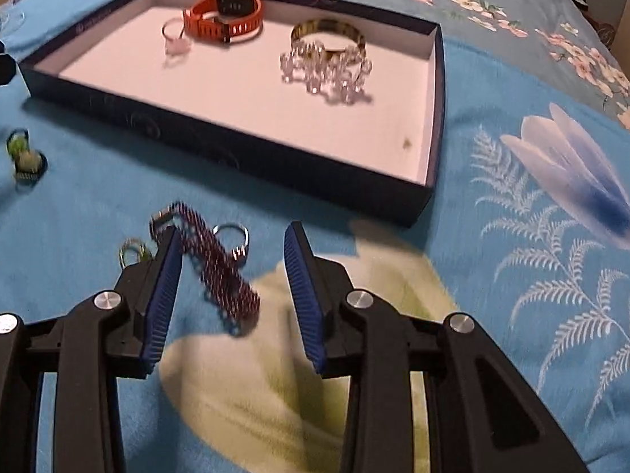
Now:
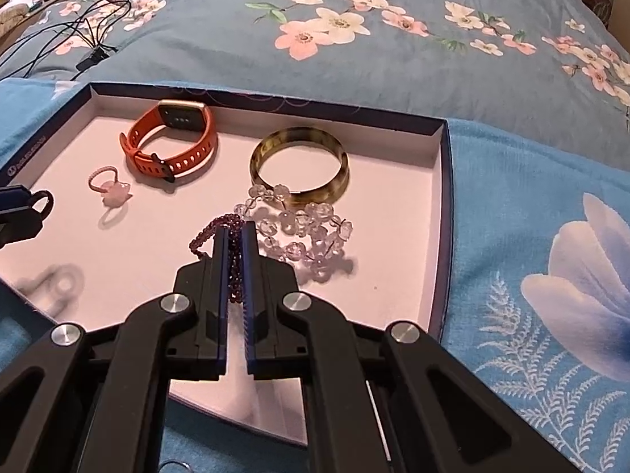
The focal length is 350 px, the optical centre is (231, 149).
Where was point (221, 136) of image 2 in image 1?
[265, 21]
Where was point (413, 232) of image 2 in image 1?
[414, 89]
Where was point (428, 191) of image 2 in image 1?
[425, 72]
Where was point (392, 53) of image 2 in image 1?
[399, 9]
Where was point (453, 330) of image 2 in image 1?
[449, 149]
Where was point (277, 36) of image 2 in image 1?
out of view
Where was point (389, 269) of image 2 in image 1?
[398, 105]
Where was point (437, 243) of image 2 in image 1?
[433, 89]
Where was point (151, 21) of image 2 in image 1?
out of view
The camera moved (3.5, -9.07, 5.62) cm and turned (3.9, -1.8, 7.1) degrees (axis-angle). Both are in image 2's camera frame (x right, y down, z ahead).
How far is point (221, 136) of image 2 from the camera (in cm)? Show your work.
Same point in image 1: (265, 21)
Lens distortion: too large to triangulate
Estimated depth ≈ 25.8 cm
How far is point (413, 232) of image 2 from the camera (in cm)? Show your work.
Same point in image 1: (414, 89)
Lens distortion: too large to triangulate
Estimated depth ≈ 16.9 cm
